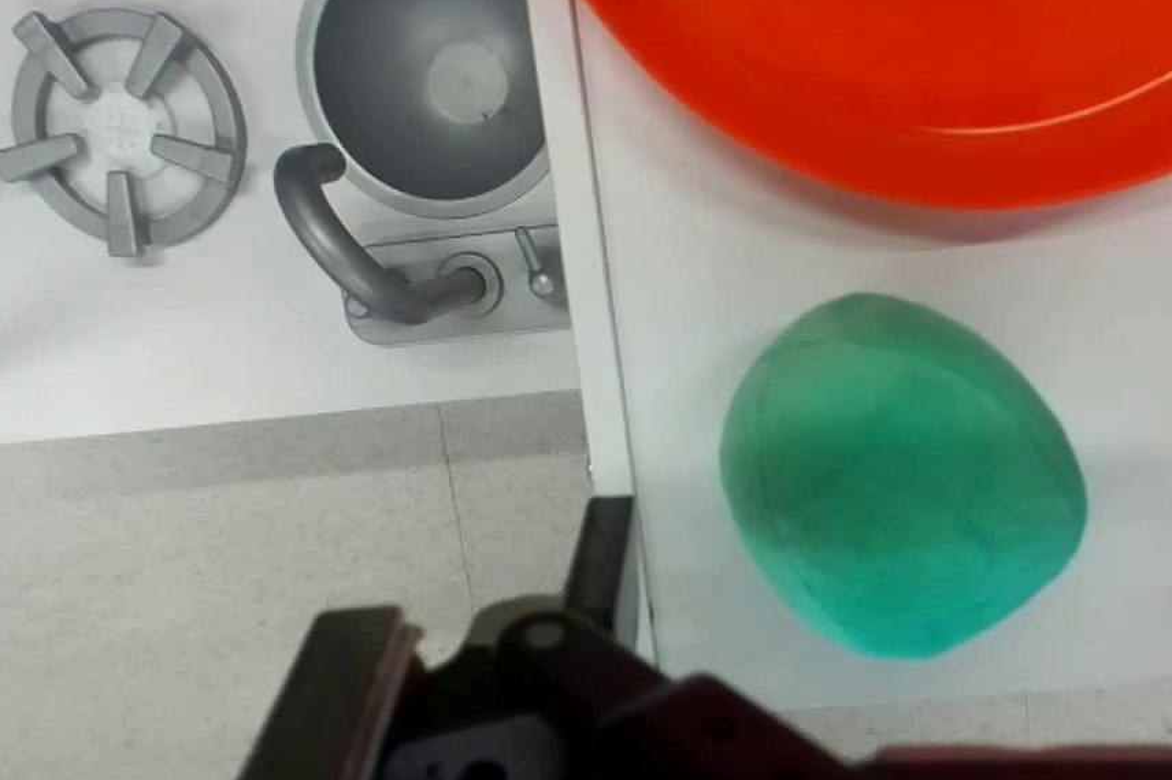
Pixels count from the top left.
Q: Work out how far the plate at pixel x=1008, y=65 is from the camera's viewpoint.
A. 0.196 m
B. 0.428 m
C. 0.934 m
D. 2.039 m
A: A
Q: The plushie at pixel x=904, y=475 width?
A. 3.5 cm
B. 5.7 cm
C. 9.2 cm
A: B
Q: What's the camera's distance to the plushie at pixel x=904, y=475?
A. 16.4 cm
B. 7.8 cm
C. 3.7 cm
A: A
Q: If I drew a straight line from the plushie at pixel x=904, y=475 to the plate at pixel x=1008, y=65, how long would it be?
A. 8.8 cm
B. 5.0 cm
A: A
